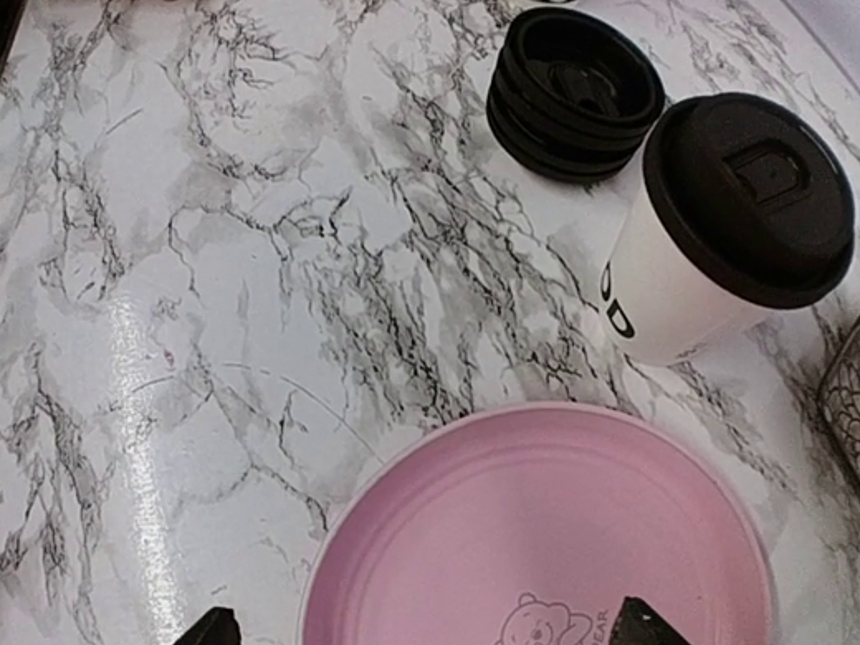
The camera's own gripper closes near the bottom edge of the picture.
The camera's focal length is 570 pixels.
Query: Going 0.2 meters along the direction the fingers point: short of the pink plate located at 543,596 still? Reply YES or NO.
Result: NO
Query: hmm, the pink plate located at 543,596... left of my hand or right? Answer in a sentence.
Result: With respect to the fingers, the pink plate located at 543,596 is located on the right.
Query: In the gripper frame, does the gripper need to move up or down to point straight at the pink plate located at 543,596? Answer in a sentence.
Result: In gripper coordinates, the vertical direction toward the pink plate located at 543,596 is down.
